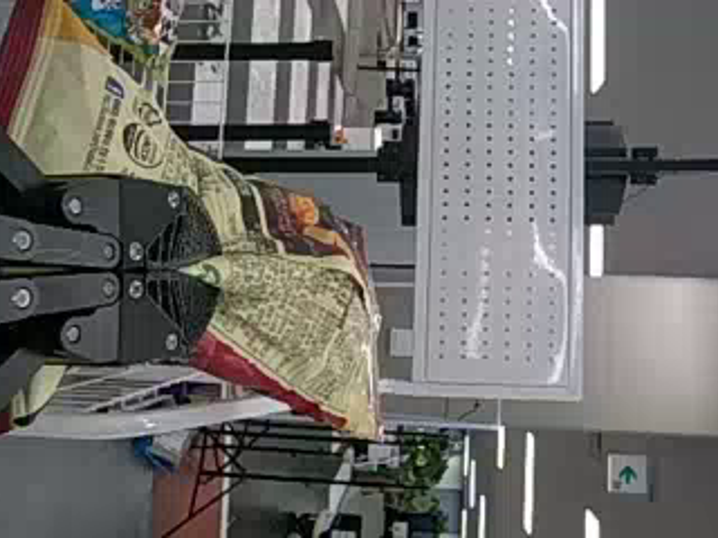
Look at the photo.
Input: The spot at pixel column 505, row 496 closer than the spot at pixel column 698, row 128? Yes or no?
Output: no
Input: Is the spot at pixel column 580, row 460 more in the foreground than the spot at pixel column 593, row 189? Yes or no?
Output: no
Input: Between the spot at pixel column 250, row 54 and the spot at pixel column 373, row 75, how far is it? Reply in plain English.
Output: They're about 5.80 metres apart.
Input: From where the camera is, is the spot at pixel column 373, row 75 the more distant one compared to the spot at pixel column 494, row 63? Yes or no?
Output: yes
